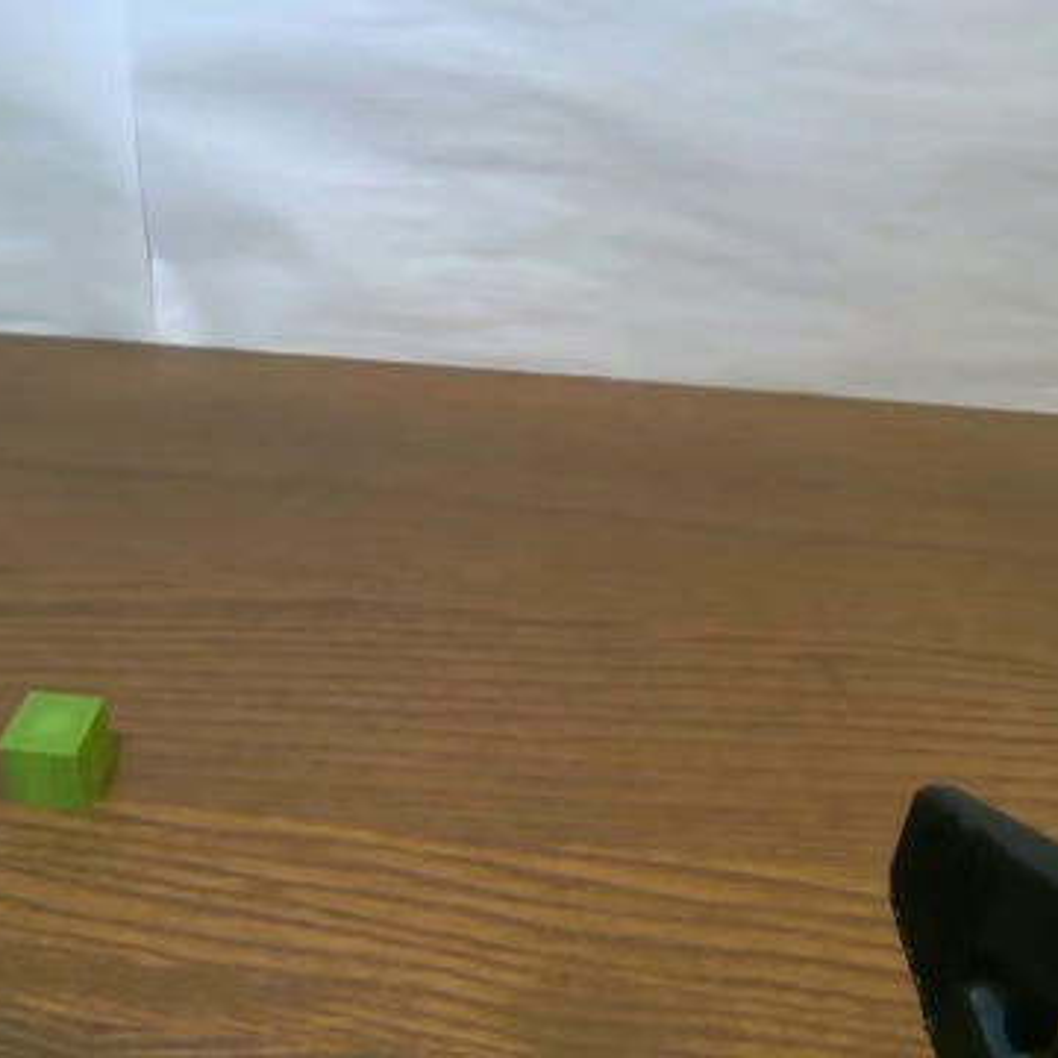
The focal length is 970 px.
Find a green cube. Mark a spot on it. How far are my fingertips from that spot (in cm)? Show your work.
Where the fingertips would meet: at (421, 835), depth ≈ 9.9 cm
Green cube: at (54, 745), depth ≈ 30.2 cm
Forward = object depth - fingertip depth = 30.2 - 9.9 = 20.3 cm
Right of the fingertips ≈ -11.5 cm
Down from the fingertips ≈ 3.4 cm
Total distance = sqrt(forward^2 + right^2 + down^2) = sqrt(20.3^2 + (-11.5)^2 + 3.4^2) = 23.6 cm
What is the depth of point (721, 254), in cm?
58.3
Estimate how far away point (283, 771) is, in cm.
33.3
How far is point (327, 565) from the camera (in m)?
0.441
